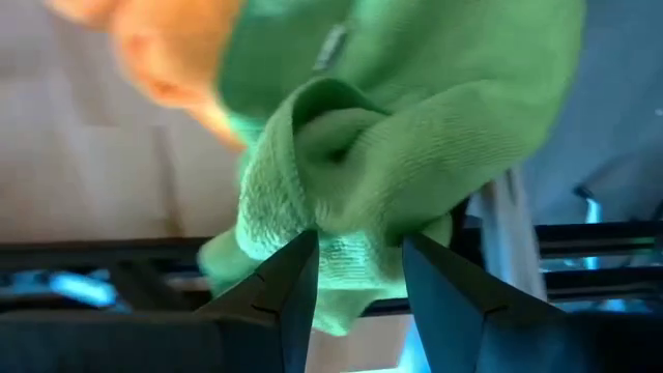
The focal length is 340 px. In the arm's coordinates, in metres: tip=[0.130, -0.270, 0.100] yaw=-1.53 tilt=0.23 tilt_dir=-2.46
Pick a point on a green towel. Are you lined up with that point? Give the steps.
Green towel: at (380, 135)
Going straight down, the gripper lands at: (362, 241)
Gap right in the picture ≈ 0.011 m
Gap up in the picture ≈ 0.027 m
Picture right, in the arm's axes = (cos(yaw), sin(yaw)) = (cos(-1.53), sin(-1.53)) = (0.041, -0.999)
Picture up, in the arm's axes = (-sin(yaw), cos(yaw)) = (0.999, 0.041)
Move = gap right × picture right + gap up × picture up = 0.011 × (0.041, -0.999) + 0.027 × (0.999, 0.041) = (0.027, -0.010) m
New position = tip + move = (0.130, -0.270) + (0.027, -0.010) = (0.157, -0.280) m
Length of the move = √(0.027² + (-0.010)²) = 0.029 m
Lined up (within 0.02 m)? 0.029 ≥ 0.02, so no
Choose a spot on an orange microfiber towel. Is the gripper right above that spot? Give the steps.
Orange microfiber towel: at (169, 32)
Going straight down, the gripper lands at: (362, 241)
Gap right in the picture ≈ -0.068 m
Gap up in the picture ≈ 0.059 m
Picture right, in the arm's axes = (cos(yaw), sin(yaw)) = (cos(-1.53), sin(-1.53)) = (0.041, -0.999)
Picture up, in the arm's axes = (-sin(yaw), cos(yaw)) = (0.999, 0.041)
Move = gap right × picture right + gap up × picture up = -0.068 × (0.041, -0.999) + 0.059 × (0.999, 0.041) = (0.056, 0.070) m
New position = tip + move = (0.130, -0.270) + (0.056, 0.070) = (0.186, -0.200) m
Length of the move = √(0.056² + 0.070²) = 0.090 m
Lined up (within 0.02 m)? 0.090 ≥ 0.02, so no
